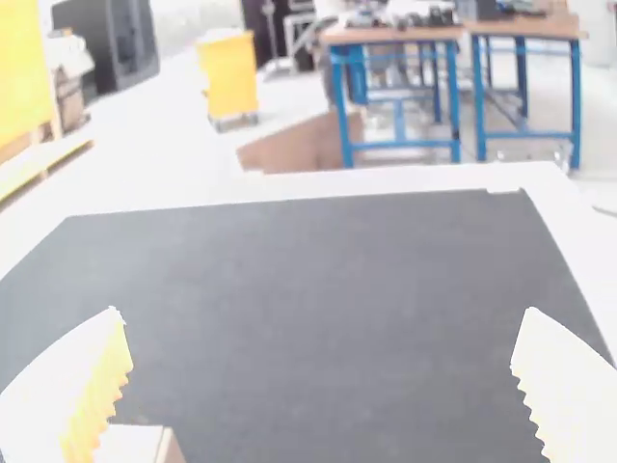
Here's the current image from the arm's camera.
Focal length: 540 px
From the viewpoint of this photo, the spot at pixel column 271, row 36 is 661.1 centimetres away.
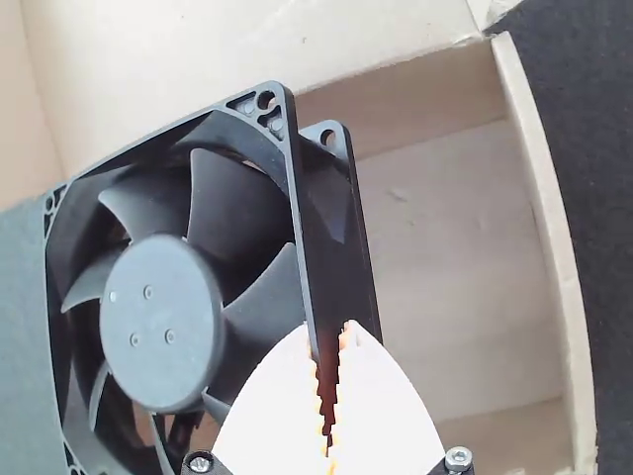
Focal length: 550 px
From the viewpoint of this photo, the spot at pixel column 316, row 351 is 13.4 centimetres away.
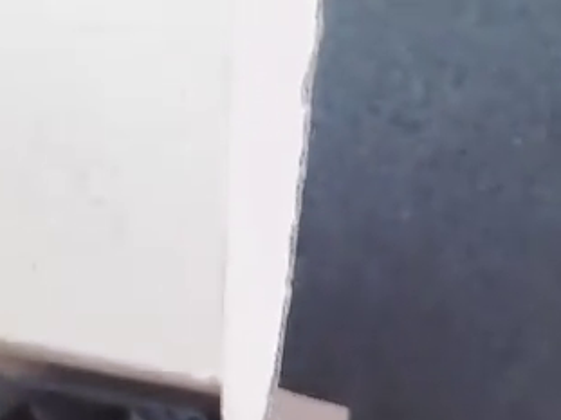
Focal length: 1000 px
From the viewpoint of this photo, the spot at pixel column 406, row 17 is 34.3 centimetres away.
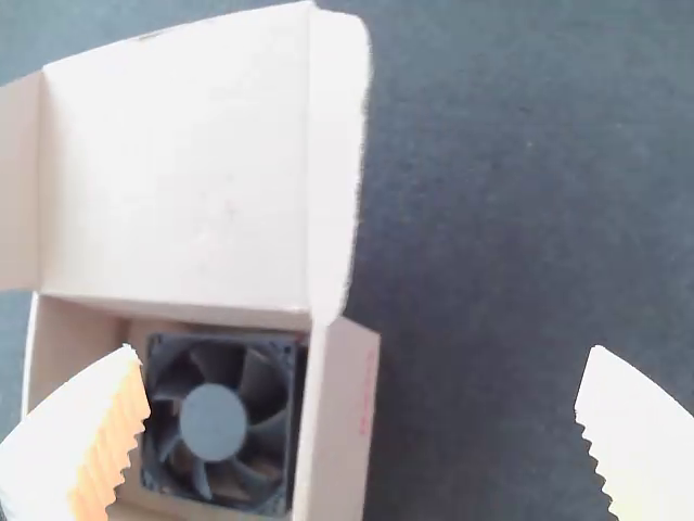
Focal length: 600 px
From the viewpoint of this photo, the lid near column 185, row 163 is 24.6 centimetres away.
